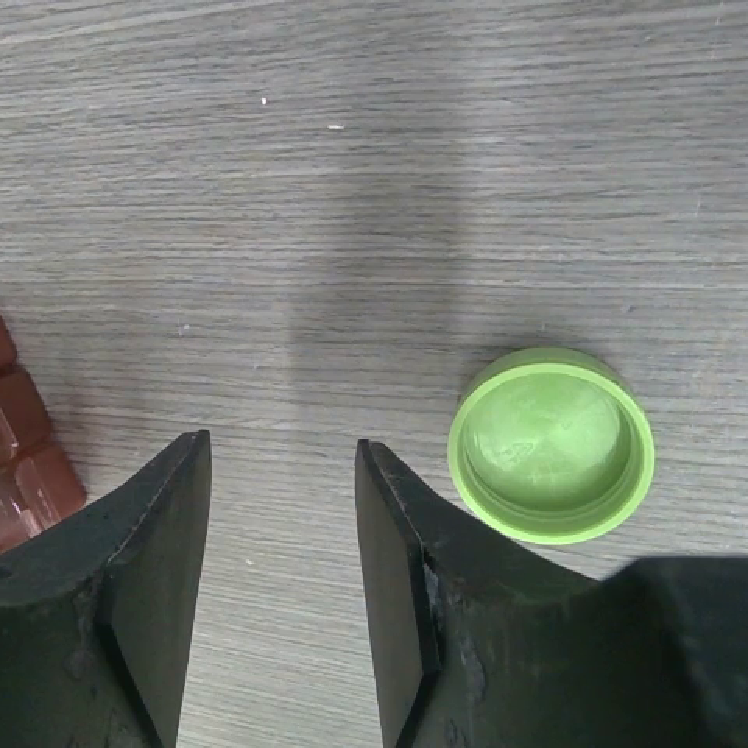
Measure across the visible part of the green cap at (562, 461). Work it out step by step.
Actual size: about 5.0 cm
Edge pixels: (478, 377), (622, 522)
Size in the image = sqrt((622 - 478)^2 + (522 - 377)^2) = 204 px
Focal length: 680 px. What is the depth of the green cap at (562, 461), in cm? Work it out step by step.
Depth = focal length * actual size / size in the image = 680 * 5.0 / 204 = 16.7 cm
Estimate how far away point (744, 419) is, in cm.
16.7
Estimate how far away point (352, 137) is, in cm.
17.9
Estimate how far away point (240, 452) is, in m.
0.217
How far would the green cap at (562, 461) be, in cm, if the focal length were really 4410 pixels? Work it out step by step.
Depth = focal length * actual size / size in the image = 4410 * 5.0 / 204 = 108.1 cm
